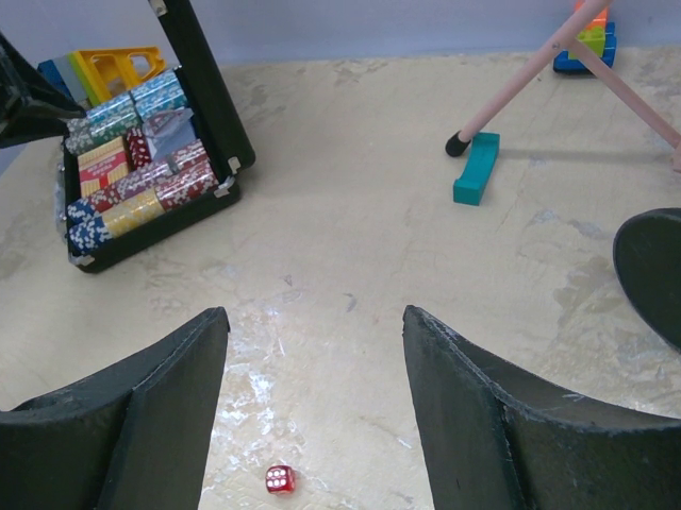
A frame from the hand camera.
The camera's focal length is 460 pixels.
estimated 3D distance, point (393, 357) to point (158, 241) - 31.0 cm.
estimated 3D distance, point (206, 170) to point (145, 364) - 44.6 cm.
closer: point (192, 121) or point (145, 364) - Point (145, 364).
nearer of point (393, 357) and point (158, 241) - Point (393, 357).
